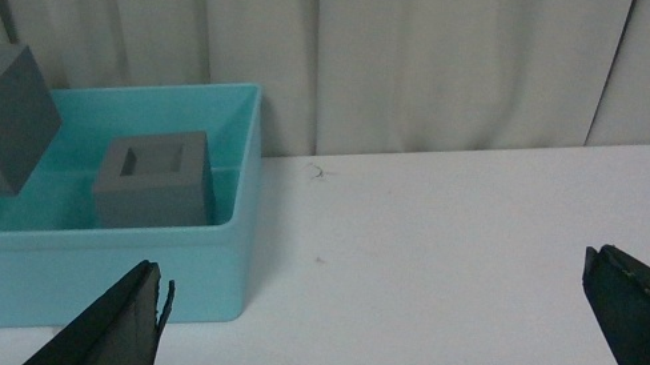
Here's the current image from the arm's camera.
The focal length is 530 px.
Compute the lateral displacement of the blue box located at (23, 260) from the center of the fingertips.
20.9 centimetres left
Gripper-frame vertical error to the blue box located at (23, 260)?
18.3 centimetres down
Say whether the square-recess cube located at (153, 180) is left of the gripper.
Yes
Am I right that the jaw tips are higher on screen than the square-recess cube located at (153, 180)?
No
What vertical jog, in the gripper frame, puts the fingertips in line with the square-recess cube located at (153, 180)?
17.3 centimetres down
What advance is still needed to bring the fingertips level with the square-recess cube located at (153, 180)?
Approximately 28.7 centimetres
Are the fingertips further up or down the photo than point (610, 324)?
Up
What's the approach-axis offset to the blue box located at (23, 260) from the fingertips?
Approximately 20.1 centimetres
